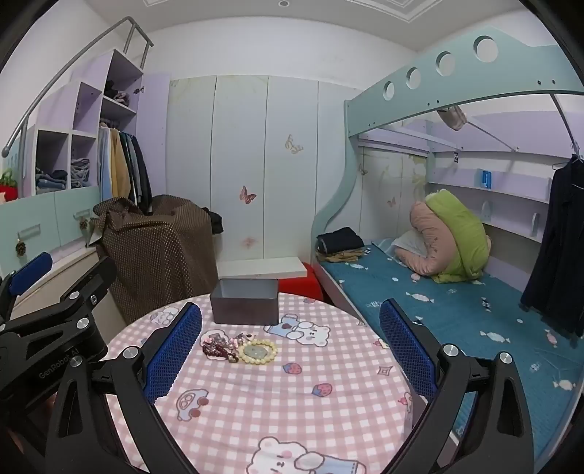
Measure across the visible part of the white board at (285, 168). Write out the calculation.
Physical size: about 40.1 cm
Endpoints: (264, 168), (316, 169)
Size in pixels = sqrt((316 - 264)^2 + (169 - 168)^2) = 52 px
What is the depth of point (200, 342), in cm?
39.3
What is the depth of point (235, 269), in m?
1.594
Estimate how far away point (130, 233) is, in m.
0.850
